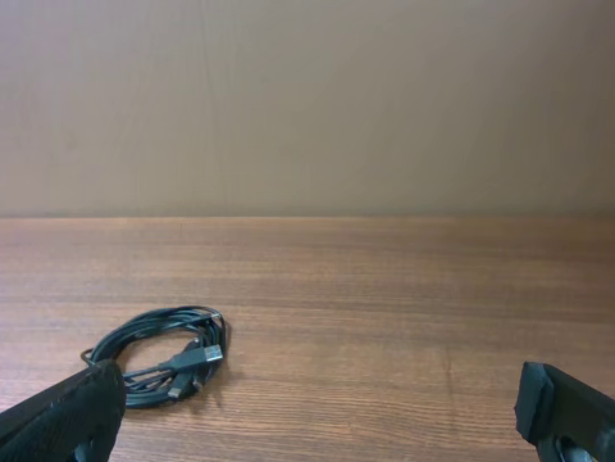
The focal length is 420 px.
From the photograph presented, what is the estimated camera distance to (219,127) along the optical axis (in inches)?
24.34

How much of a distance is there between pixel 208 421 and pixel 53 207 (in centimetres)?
56.5

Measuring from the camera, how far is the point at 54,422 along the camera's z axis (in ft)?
0.238

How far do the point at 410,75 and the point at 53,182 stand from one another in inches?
23.09

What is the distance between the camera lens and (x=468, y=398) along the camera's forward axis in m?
0.313

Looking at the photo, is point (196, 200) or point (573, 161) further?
point (196, 200)

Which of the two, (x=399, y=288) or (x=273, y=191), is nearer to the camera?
(x=399, y=288)

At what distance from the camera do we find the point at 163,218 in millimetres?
672

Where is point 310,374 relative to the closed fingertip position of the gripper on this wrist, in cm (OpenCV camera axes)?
(-0.1, 8.6, 25.5)

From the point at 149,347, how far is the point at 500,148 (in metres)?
0.512

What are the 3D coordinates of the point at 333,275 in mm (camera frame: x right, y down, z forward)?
(31, 52, 486)

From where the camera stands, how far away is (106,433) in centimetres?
8.9

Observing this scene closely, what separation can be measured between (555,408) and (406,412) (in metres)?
0.247

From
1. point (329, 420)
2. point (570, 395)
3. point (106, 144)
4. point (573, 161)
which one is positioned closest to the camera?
point (570, 395)

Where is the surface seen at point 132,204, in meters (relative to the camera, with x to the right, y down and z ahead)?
(-0.285, -0.043, 0.694)

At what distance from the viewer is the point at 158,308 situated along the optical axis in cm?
45.1

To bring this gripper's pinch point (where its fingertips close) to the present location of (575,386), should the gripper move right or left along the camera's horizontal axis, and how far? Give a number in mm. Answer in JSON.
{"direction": "right", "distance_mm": 47}

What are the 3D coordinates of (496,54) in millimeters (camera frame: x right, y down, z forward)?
(246, -229, 525)

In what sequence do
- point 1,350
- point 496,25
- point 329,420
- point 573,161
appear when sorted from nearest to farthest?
1. point 329,420
2. point 1,350
3. point 496,25
4. point 573,161

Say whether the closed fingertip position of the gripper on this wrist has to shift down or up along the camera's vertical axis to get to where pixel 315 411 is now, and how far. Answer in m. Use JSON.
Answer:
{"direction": "down", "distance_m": 0.102}

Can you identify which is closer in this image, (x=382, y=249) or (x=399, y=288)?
(x=399, y=288)

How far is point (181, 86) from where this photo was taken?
599 millimetres

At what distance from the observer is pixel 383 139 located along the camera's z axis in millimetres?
593

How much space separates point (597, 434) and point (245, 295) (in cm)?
41.0

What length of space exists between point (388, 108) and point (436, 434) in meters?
0.425

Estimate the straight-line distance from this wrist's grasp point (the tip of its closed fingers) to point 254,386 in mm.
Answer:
268

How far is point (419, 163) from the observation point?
1.974 ft
